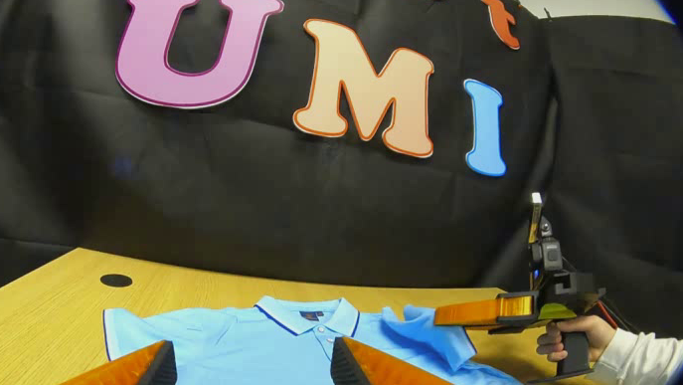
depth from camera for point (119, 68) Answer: 46.8 centimetres
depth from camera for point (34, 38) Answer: 36.1 centimetres
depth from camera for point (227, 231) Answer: 58.5 centimetres
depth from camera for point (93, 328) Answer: 25.5 centimetres
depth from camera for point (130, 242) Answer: 52.3 centimetres
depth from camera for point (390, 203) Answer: 69.0 centimetres
